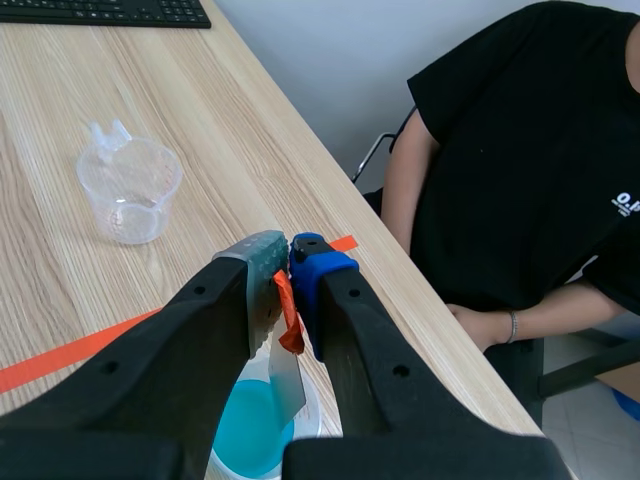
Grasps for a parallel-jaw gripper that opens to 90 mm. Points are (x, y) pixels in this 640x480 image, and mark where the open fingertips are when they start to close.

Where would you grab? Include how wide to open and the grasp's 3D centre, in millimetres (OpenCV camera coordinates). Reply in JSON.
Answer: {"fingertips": [[56, 181], [117, 185]], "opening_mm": 53, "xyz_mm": [-237, -54, 386]}

